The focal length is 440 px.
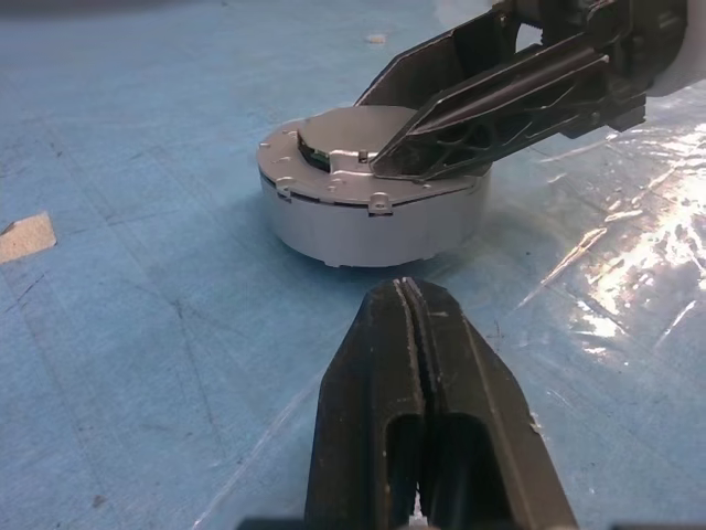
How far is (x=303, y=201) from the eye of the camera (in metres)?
0.142

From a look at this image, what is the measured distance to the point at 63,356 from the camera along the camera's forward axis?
0.131 m

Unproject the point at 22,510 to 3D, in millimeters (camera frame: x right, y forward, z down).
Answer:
(-79, 101, 57)

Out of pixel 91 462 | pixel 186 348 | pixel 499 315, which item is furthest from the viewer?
pixel 499 315

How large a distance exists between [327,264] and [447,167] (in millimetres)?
52

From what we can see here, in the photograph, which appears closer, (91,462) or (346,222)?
(91,462)

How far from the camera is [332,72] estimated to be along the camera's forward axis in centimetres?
32.1

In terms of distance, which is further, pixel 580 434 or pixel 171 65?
pixel 171 65

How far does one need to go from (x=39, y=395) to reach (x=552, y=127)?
16.8 cm

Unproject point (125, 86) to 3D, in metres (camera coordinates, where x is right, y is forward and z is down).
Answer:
(-0.150, 0.277, -0.117)

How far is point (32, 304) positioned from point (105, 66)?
0.225 metres

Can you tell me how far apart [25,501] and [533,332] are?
0.502 ft

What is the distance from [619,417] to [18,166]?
0.269 metres

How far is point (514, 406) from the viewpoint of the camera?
0.064 meters

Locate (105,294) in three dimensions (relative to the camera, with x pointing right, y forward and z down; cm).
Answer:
(-8.8, 15.1, 0.9)

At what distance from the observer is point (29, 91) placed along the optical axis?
10.36 inches

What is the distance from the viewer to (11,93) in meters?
0.259

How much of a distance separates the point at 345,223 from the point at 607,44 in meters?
0.092

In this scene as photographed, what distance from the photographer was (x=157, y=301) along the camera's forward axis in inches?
5.88

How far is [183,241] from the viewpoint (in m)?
0.173

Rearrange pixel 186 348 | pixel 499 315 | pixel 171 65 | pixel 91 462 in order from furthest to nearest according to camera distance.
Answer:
pixel 171 65, pixel 499 315, pixel 186 348, pixel 91 462

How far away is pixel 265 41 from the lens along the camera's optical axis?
0.361 meters

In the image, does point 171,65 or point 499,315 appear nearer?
point 499,315
